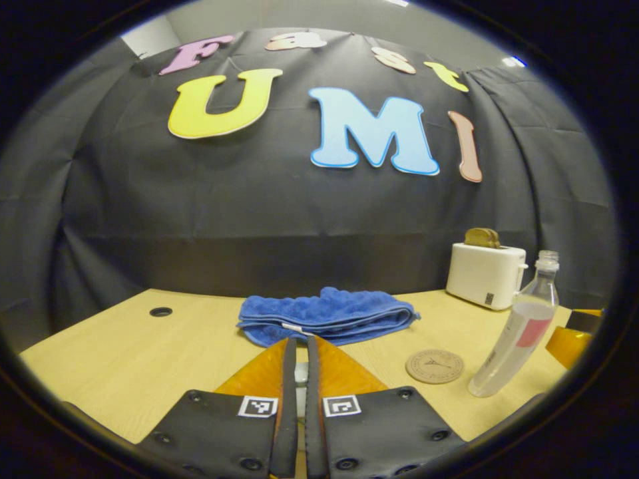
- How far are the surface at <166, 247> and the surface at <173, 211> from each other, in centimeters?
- That's roughly 11.5 cm.
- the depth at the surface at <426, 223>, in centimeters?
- Around 54.9 cm.
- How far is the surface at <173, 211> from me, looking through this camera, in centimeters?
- It's 46.7 cm away.
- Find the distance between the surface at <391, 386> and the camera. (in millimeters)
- Roughly 202 mm from the viewpoint.
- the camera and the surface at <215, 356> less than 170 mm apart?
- no
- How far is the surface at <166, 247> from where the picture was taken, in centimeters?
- It's about 47.4 cm away.
